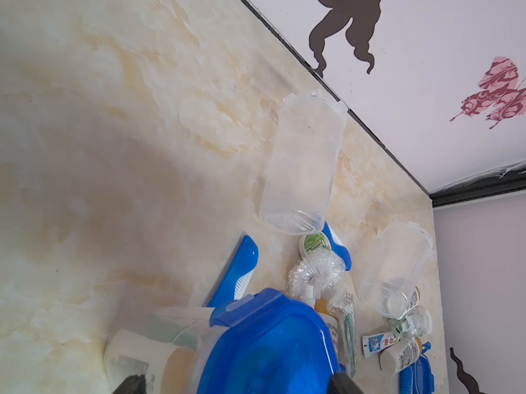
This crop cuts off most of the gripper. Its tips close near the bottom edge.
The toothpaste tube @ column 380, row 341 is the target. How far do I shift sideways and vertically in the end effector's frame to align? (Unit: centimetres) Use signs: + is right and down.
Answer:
(23.0, 26.1)
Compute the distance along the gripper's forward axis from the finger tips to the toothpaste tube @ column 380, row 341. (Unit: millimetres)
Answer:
264
